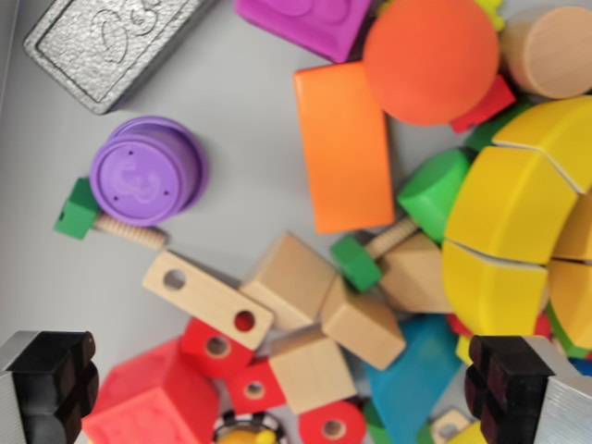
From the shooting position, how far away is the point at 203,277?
289 mm

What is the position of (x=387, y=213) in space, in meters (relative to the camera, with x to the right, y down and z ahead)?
(0.048, -0.006, 0.268)

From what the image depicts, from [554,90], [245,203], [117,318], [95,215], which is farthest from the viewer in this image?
[117,318]

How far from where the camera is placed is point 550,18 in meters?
0.217

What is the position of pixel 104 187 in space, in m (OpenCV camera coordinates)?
(-0.103, -0.019, 0.246)

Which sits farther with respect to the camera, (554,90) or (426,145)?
(426,145)

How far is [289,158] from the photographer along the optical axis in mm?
278

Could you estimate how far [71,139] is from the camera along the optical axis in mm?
270

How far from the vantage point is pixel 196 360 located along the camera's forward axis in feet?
0.983

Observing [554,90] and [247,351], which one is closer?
[554,90]

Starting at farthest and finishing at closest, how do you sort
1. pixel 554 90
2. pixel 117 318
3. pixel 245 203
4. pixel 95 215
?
pixel 117 318, pixel 245 203, pixel 95 215, pixel 554 90

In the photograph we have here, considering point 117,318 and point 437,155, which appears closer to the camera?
point 437,155

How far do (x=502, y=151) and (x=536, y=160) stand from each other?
21mm

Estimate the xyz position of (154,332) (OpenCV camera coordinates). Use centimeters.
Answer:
(-9.8, 7.2, 31.0)

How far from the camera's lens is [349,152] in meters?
0.257

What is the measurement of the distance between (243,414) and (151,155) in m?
0.186

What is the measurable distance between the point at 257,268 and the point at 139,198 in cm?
8.0

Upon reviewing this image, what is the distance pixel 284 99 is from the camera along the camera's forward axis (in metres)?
0.268

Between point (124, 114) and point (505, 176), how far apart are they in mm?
205

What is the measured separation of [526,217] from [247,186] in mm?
153

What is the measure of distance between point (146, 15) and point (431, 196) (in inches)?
6.65

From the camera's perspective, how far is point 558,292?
266mm

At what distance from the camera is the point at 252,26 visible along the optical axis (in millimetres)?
256
